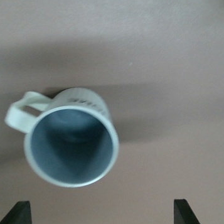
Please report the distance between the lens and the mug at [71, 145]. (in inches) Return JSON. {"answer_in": 11.8}
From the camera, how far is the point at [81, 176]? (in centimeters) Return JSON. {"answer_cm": 24.4}
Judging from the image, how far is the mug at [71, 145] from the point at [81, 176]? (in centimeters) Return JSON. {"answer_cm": 6.4}
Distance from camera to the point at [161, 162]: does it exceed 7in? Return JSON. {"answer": true}
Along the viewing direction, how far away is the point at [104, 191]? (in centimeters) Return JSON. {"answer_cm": 34.3}
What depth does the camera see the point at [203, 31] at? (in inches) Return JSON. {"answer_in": 11.2}
